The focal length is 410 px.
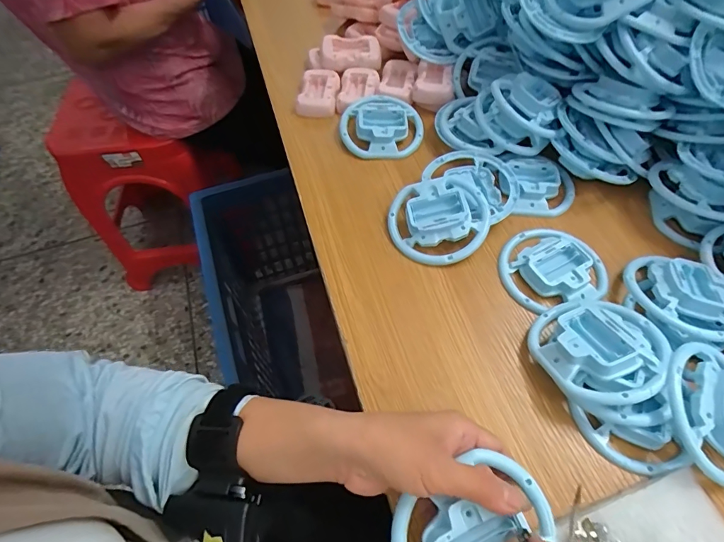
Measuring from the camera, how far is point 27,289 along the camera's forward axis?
1250mm

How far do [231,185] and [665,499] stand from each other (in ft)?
2.811

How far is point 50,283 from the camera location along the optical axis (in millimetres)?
1252

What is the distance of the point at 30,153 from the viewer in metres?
1.575

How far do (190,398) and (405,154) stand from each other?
1.216 feet

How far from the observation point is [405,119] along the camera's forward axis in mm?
514

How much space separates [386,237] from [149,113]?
2.293ft

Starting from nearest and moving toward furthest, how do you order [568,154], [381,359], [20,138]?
[381,359]
[568,154]
[20,138]

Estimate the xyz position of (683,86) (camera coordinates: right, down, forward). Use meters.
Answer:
(0.323, -0.185, 0.412)

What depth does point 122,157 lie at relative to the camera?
91.1cm

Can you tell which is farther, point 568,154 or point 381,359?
point 568,154

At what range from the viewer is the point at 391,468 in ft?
0.795

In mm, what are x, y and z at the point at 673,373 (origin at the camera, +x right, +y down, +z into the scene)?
(237, 78, 309)

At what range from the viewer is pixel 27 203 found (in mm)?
1419

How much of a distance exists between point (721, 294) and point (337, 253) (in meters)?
0.354

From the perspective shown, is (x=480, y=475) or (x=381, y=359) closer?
(x=480, y=475)

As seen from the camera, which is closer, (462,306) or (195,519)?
(195,519)

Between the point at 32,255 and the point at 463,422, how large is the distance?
60.46 inches

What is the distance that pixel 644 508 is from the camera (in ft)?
0.968

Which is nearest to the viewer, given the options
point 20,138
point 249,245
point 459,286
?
point 459,286

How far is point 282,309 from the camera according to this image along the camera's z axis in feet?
3.803

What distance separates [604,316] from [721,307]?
0.107 meters

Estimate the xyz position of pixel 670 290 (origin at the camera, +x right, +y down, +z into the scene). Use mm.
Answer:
(277, 18, 366)
